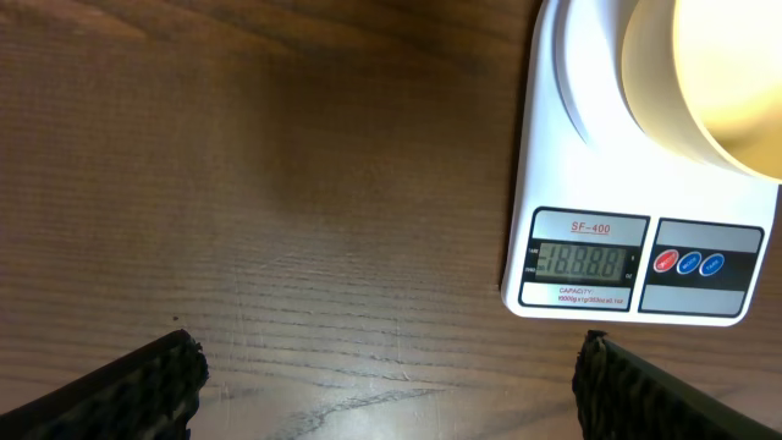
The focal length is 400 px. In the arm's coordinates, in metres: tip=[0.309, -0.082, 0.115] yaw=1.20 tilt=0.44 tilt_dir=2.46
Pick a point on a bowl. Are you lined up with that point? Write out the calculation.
Bowl: pixel (709, 73)
Going straight down, the gripper lands at: (358, 272)
Offset right in the image ≈ 0.166 m
Offset up in the image ≈ 0.103 m
Image right, in the arm's axes = (cos(yaw), sin(yaw)) = (cos(1.20), sin(1.20)) = (0.362, 0.932)
Image up, in the arm's axes = (-sin(yaw), cos(yaw)) = (-0.932, 0.362)
Move = offset right × image right + offset up × image up = 0.166 × (0.362, 0.932) + 0.103 × (-0.932, 0.362) = (-0.036, 0.192) m
Goal = tip + move = (0.309, -0.082) + (-0.036, 0.192) = (0.273, 0.110) m
Distance to move = √((-0.036)² + 0.192²) = 0.195 m
Lined up (within 0.02 m)? 0.195 ≥ 0.02, so no
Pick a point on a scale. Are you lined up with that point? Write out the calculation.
Scale: pixel (574, 147)
Going straight down, the gripper lands at: (358, 272)
Offset right in the image ≈ 0.109 m
Offset up in the image ≈ 0.068 m
Image right, in the arm's axes = (cos(yaw), sin(yaw)) = (cos(1.20), sin(1.20)) = (0.362, 0.932)
Image up, in the arm's axes = (-sin(yaw), cos(yaw)) = (-0.932, 0.362)
Move = offset right × image right + offset up × image up = 0.109 × (0.362, 0.932) + 0.068 × (-0.932, 0.362) = (-0.024, 0.126) m
Goal = tip + move = (0.309, -0.082) + (-0.024, 0.126) = (0.285, 0.044) m
Distance to move = √((-0.024)² + 0.126²) = 0.128 m
Lined up (within 0.02 m)? 0.128 ≥ 0.02, so no
